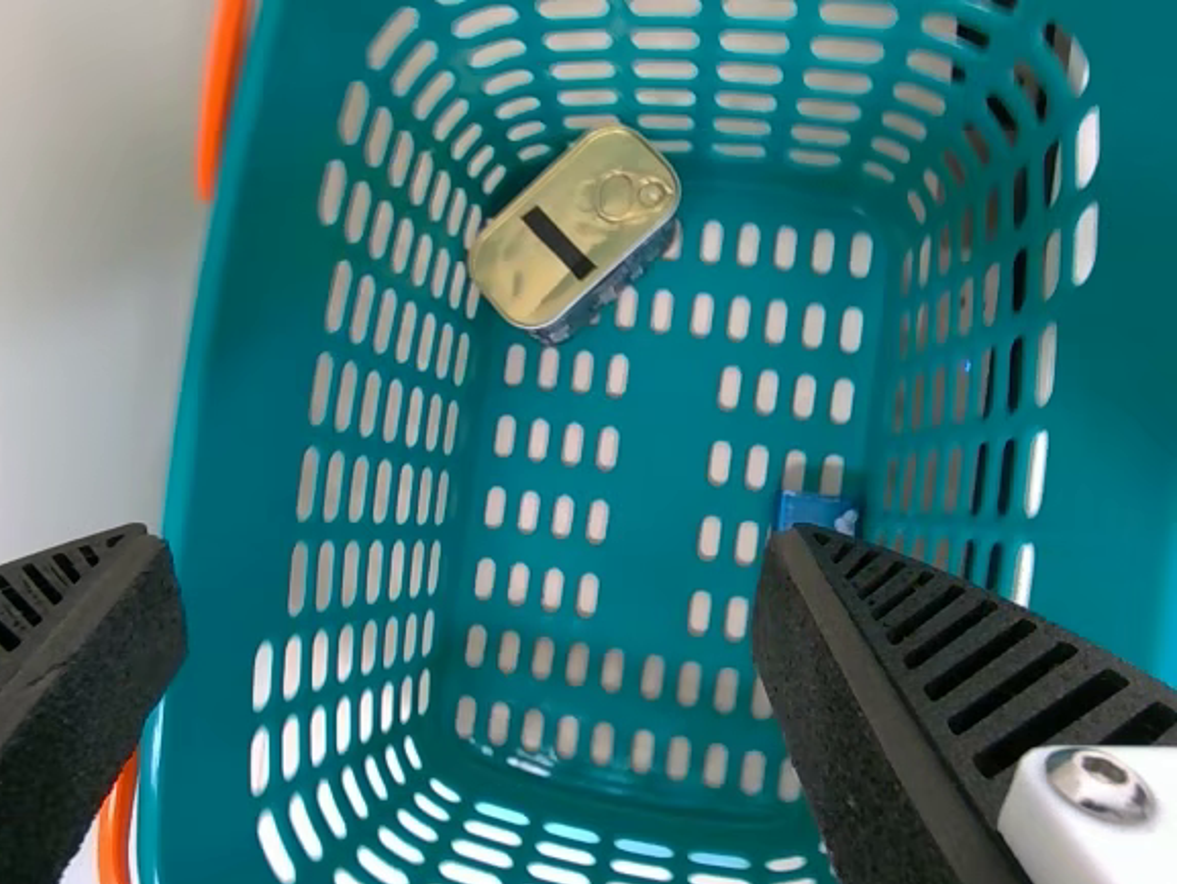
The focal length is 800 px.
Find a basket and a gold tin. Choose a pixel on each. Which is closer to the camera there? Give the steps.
Basket: pixel (464, 735), depth ≈ 41.4 cm
Gold tin: pixel (590, 223), depth ≈ 36.5 cm
Depths: 36.5 < 41.4
Closer to the camera: gold tin
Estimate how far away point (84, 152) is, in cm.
32.4
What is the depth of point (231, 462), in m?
0.240
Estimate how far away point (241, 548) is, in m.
0.250
